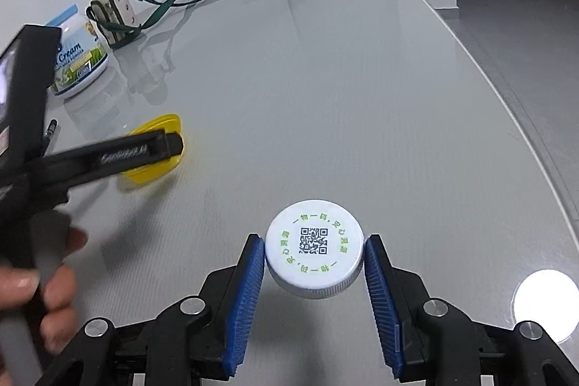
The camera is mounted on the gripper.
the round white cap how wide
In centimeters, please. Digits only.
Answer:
3.6
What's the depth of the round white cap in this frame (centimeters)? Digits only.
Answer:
11.5
